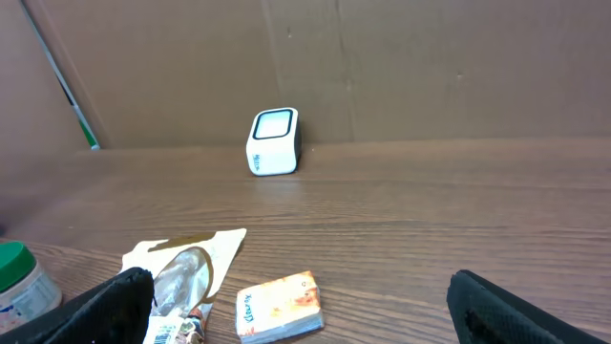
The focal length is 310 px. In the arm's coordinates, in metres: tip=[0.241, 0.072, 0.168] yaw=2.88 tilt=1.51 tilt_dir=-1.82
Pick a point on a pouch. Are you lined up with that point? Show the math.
Pouch: pixel (181, 277)
Spot straight below the gripper: below the image
Offset right in the image ≈ -0.177 m
Offset up in the image ≈ 0.195 m
Image right, in the arm's axes = (cos(yaw), sin(yaw)) = (cos(2.88), sin(2.88)) = (-0.966, 0.259)
Image up, in the arm's axes = (-sin(yaw), cos(yaw)) = (-0.259, -0.966)
Move = offset right * image right + offset up * image up = -0.177 * (-0.966, 0.259) + 0.195 * (-0.259, -0.966) = (0.120, -0.234) m
Target = tip + move = (0.241, 0.072) + (0.120, -0.234) = (0.361, -0.162) m
Length of the move = sqrt(0.120^2 + (-0.234)^2) = 0.263 m
Lined up (within 0.02 m)? 0.263 >= 0.02, so no
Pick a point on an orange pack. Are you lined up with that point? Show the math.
Orange pack: pixel (282, 306)
Spot straight below the gripper: below the image
Offset right in the image ≈ -0.047 m
Offset up in the image ≈ 0.123 m
Image right, in the arm's axes = (cos(yaw), sin(yaw)) = (cos(2.88), sin(2.88)) = (-0.966, 0.259)
Image up, in the arm's axes = (-sin(yaw), cos(yaw)) = (-0.259, -0.966)
Move = offset right * image right + offset up * image up = -0.047 * (-0.966, 0.259) + 0.123 * (-0.259, -0.966) = (0.014, -0.131) m
Target = tip + move = (0.241, 0.072) + (0.014, -0.131) = (0.255, -0.059) m
Length of the move = sqrt(0.014^2 + (-0.131)^2) = 0.132 m
Lined up (within 0.02 m)? 0.132 >= 0.02, so no
